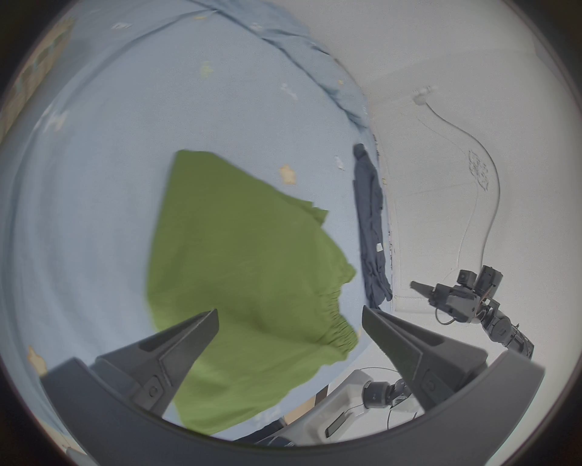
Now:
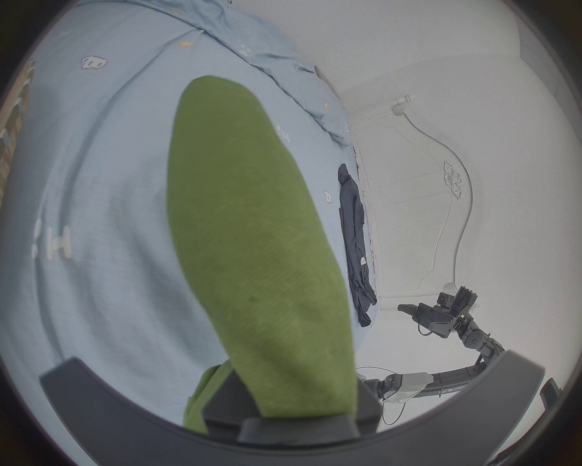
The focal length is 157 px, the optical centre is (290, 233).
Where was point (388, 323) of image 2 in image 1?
hidden
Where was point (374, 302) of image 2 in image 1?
[389, 298]
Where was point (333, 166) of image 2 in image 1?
[347, 139]
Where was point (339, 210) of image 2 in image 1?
[353, 182]
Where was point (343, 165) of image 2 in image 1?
[360, 144]
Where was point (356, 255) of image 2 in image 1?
[371, 236]
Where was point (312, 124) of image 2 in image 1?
[325, 98]
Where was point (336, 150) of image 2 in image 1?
[352, 129]
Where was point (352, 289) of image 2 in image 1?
[364, 272]
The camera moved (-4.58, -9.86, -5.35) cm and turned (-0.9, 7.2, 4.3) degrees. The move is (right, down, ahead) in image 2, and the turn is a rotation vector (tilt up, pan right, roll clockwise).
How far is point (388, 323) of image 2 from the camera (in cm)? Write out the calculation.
In image 1: hidden, so can't triangulate
Depth by eye ≈ 73.4 cm
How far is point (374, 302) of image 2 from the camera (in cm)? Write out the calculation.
In image 1: (389, 298)
Lens distortion: too large to triangulate
Depth by eye ≈ 63.2 cm
